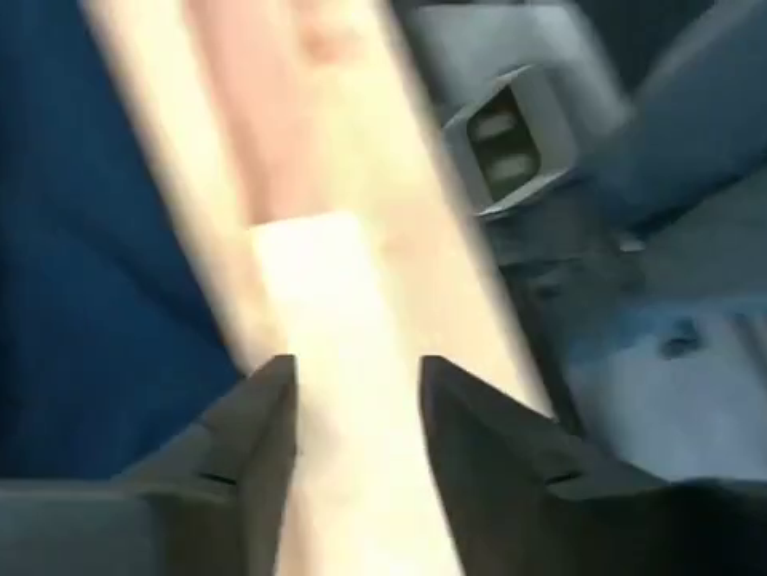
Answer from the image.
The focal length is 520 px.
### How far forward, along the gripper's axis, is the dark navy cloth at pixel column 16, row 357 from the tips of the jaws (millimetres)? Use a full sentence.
Only counting the approach direction, the dark navy cloth at pixel column 16, row 357 is forward of the fingertip plane by 41 mm.

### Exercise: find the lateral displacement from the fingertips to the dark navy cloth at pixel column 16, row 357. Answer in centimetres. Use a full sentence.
The left/right displacement of the dark navy cloth at pixel column 16, row 357 relative to the tool tip is 10.0 cm to the left.

